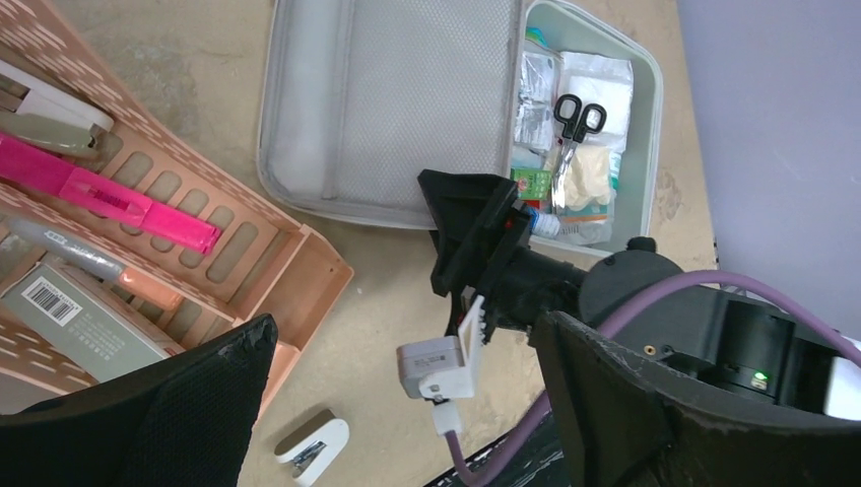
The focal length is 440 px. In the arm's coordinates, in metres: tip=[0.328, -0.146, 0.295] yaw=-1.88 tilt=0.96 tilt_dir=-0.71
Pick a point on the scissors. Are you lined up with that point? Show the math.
Scissors: pixel (578, 126)
Spot straight below the gripper: (274, 281)
Error right in the picture ≈ 0.322 m
Error up in the picture ≈ 0.176 m
Picture right, in the arm's axes = (cos(yaw), sin(yaw)) = (cos(-1.88), sin(-1.88)) = (-0.304, -0.953)
Picture up, in the arm's axes = (-sin(yaw), cos(yaw)) = (0.953, -0.304)
Move = error right × picture right + error up × picture up = 0.322 × (-0.304, -0.953) + 0.176 × (0.953, -0.304) = (0.070, -0.360) m
New position = tip + move = (0.328, -0.146) + (0.070, -0.360) = (0.398, -0.506) m
Distance to move = √(0.070² + (-0.360)²) = 0.367 m
Lined up (within 0.02 m)? 0.367 ≥ 0.02, so no
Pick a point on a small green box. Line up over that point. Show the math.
Small green box: pixel (533, 180)
Spot straight below the gripper: (274, 281)
Error right in the picture ≈ 0.269 m
Error up in the picture ≈ 0.111 m
Picture right, in the arm's axes = (cos(yaw), sin(yaw)) = (cos(-1.88), sin(-1.88)) = (-0.304, -0.953)
Picture up, in the arm's axes = (-sin(yaw), cos(yaw)) = (0.953, -0.304)
Move = error right × picture right + error up × picture up = 0.269 × (-0.304, -0.953) + 0.111 × (0.953, -0.304) = (0.024, -0.290) m
New position = tip + move = (0.328, -0.146) + (0.024, -0.290) = (0.352, -0.436) m
Distance to move = √(0.024² + (-0.290)²) = 0.291 m
Lined up to begin with (within 0.02 m)? 0.291 ≥ 0.02, so no
